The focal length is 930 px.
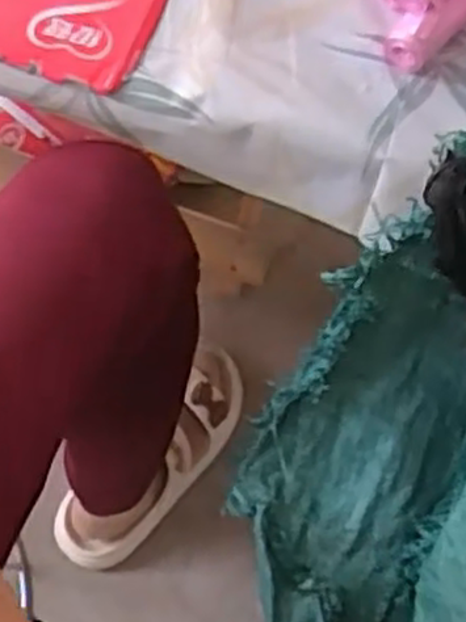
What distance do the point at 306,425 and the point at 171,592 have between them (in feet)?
1.714

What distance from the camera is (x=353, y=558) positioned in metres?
0.550

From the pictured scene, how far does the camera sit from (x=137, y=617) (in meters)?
1.034

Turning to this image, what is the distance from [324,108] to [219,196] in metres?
0.536

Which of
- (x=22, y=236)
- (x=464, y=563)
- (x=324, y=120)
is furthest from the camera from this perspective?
(x=324, y=120)

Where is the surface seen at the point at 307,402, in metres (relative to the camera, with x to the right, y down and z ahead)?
(0.046, 0.057, 0.586)

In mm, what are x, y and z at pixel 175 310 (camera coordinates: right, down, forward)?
(-42, -1, 670)

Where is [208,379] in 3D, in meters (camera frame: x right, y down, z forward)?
(-0.028, 0.076, 1.034)

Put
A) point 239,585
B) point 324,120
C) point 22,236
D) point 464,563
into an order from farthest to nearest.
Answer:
point 239,585 → point 324,120 → point 22,236 → point 464,563

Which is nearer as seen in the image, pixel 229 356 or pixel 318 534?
pixel 318 534

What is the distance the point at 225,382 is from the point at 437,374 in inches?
18.68

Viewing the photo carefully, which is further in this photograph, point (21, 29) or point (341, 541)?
point (21, 29)

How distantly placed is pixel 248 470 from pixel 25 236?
19.4cm

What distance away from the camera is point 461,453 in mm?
584

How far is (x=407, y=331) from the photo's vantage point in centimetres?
59.7

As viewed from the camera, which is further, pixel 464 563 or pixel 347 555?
pixel 347 555

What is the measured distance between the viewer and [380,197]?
0.612 meters

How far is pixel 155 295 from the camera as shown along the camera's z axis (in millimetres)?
609

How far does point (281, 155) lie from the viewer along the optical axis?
0.621 meters

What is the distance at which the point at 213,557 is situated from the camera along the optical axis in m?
1.034

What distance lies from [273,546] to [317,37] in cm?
34.2

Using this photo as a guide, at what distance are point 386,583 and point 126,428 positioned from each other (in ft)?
0.851

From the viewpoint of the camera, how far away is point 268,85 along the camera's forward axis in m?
0.616
